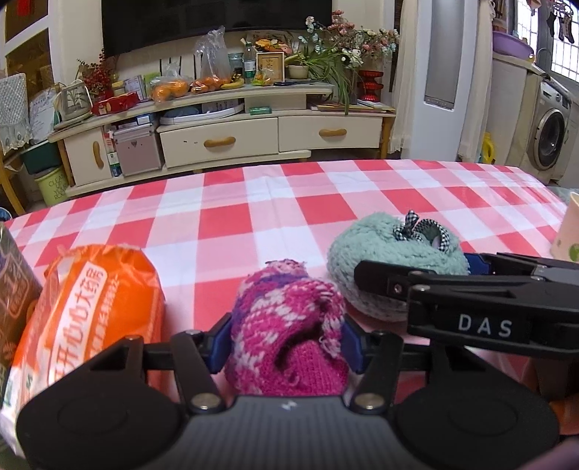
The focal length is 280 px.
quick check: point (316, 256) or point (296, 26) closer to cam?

Point (316, 256)

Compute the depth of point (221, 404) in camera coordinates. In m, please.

0.06 m

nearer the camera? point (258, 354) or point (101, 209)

Point (258, 354)

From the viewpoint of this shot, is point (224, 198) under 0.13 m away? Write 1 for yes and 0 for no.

0

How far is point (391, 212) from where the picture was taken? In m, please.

0.28 m

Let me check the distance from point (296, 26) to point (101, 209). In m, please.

1.32 m

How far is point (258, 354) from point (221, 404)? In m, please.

0.04 m

